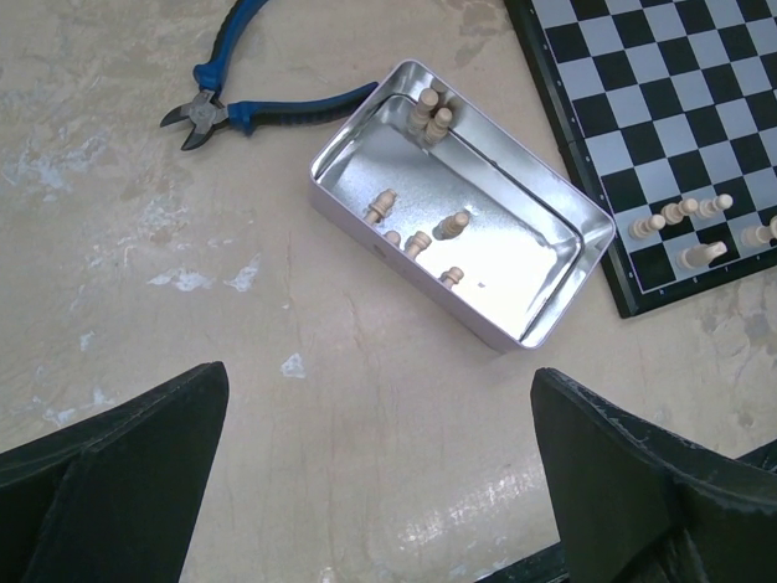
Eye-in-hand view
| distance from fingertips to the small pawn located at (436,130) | 29.0 cm |
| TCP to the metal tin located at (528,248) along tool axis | 21.4 cm |
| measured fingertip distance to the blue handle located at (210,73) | 30.4 cm |
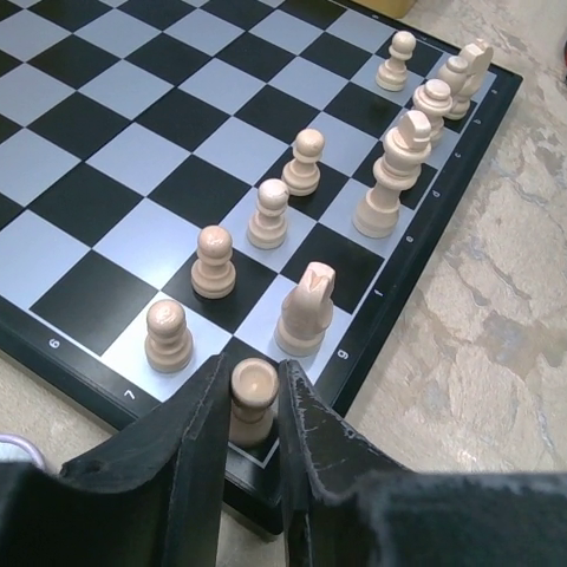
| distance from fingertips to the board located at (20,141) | 14.8 cm |
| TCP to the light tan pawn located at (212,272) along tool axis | 4.1 cm |
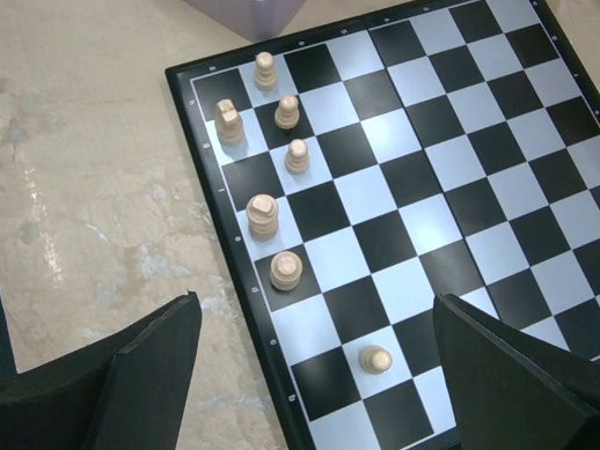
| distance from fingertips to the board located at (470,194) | 20.5 cm |
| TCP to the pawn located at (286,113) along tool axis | 17.6 cm |
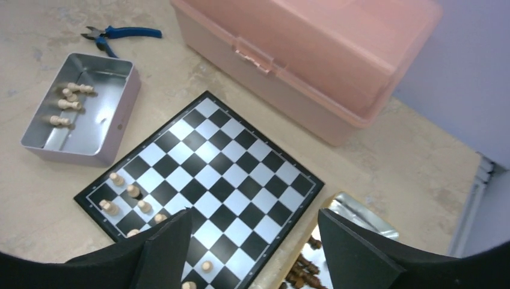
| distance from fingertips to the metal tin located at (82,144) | 42.1 cm |
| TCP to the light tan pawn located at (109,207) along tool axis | 12.9 cm |
